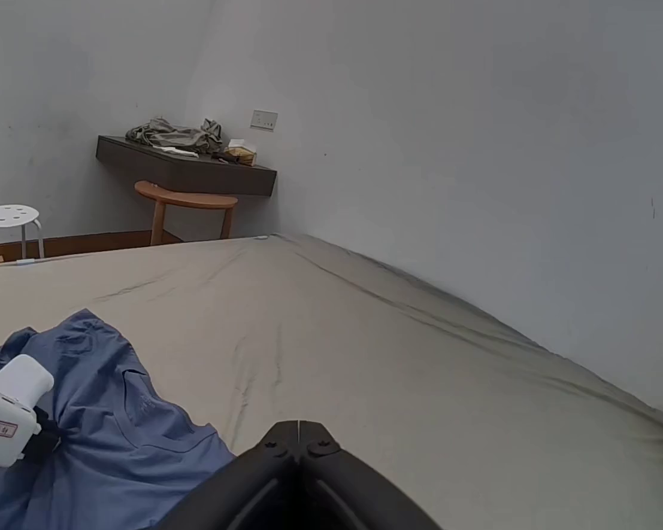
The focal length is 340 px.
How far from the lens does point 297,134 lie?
5.290ft

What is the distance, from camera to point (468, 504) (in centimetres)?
40.3

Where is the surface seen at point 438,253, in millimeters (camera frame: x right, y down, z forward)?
(432, -47, 1330)

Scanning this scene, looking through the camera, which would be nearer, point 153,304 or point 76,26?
point 153,304

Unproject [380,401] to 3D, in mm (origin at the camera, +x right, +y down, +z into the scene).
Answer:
(94, 255, 601)

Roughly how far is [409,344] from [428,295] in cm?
42.3

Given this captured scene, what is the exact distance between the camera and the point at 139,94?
1741 mm

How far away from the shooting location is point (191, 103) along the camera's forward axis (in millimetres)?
2007

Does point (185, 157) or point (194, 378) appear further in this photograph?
point (185, 157)

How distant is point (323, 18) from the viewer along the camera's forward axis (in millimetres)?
1450

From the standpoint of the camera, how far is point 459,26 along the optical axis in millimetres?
1139

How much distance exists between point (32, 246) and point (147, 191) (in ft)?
3.69

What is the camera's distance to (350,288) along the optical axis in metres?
1.10

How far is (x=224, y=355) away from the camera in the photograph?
590 mm

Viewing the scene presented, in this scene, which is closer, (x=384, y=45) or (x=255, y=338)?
(x=255, y=338)

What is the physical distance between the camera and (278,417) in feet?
1.60

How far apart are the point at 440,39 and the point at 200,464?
62.68 inches

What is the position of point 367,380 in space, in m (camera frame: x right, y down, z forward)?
(0.075, 0.230, 0.656)

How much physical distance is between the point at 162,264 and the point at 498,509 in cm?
95.1

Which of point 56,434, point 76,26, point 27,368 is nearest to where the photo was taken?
point 27,368

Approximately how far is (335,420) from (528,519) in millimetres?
373

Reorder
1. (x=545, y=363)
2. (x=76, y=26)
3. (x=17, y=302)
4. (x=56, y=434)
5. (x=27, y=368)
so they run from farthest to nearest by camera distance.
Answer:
(x=76, y=26), (x=545, y=363), (x=17, y=302), (x=56, y=434), (x=27, y=368)

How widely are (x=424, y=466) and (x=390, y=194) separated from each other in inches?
44.59
